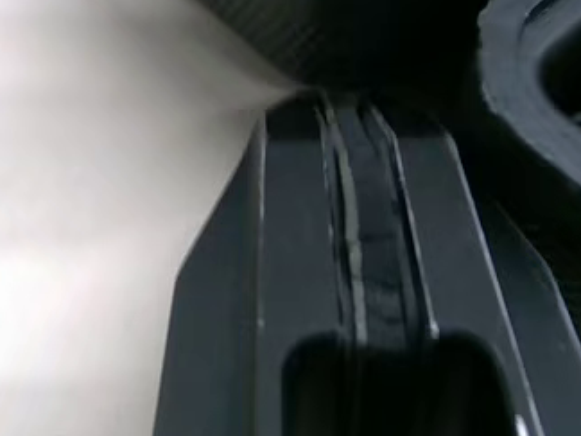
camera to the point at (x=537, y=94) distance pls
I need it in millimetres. 65 millimetres
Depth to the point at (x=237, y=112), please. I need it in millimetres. 102 millimetres
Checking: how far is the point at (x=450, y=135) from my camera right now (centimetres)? 7.2 centimetres
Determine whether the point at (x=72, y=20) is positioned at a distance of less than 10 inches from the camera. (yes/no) Yes
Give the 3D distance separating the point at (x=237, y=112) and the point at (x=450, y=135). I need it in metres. 0.039 metres
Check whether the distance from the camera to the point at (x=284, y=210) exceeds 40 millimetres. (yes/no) Yes
